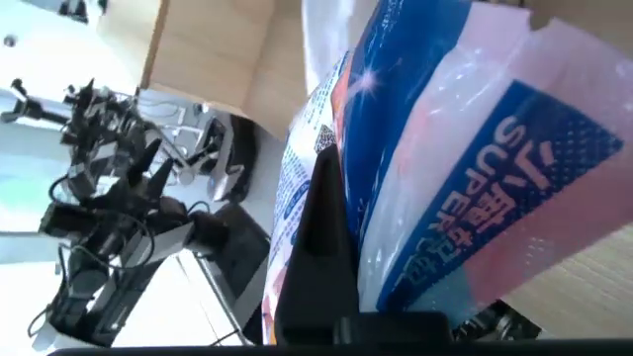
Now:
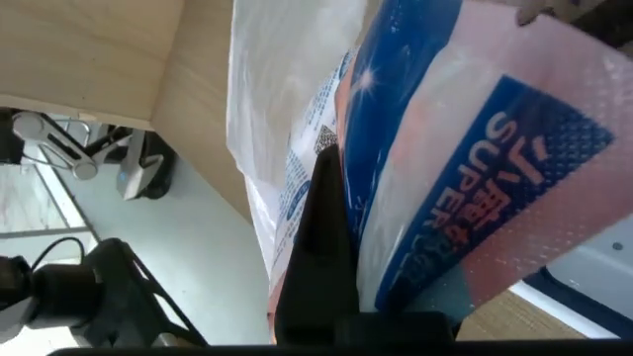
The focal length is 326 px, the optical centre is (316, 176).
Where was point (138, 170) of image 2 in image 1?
[224, 176]
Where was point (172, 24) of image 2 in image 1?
[259, 43]
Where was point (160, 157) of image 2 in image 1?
[241, 167]
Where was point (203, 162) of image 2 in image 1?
[276, 125]
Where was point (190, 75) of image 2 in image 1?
[270, 73]
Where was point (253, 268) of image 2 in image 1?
hidden
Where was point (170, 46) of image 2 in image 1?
[257, 58]
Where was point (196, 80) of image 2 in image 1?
[273, 75]
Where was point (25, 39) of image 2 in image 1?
[182, 55]
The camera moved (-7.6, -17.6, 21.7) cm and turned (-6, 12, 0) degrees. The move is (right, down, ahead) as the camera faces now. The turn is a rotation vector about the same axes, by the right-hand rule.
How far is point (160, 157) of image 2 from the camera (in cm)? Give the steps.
In image 1: (241, 167)
Lens distortion: small
Without the rotation = (241, 167) rotated by (6, -12, 0) degrees = (163, 130)
Disparity in y = 130 - 157 = -27 px
Pixels from centre = 130 - 176 = -46 px
Depth = (focal length * move down - pixels from centre * move ahead) / disparity = (326 * (-17.6) - (-46) * 21.7) / (-27) = (-5737.6 - (-998.2)) / (-27) = -4739.4 / (-27) = 175.5 cm
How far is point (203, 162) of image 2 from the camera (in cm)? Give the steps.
In image 1: (276, 125)
Lens distortion: small
Without the rotation = (276, 125) rotated by (6, -12, 0) degrees = (202, 86)
Disparity in y = 86 - 162 = -76 px
Pixels from centre = 86 - 176 = -90 px
Depth = (focal length * move down - pixels from centre * move ahead) / disparity = (326 * (-17.6) - (-90) * 21.7) / (-76) = (-5737.6 - (-1953)) / (-76) = -3784.6 / (-76) = 49.8 cm
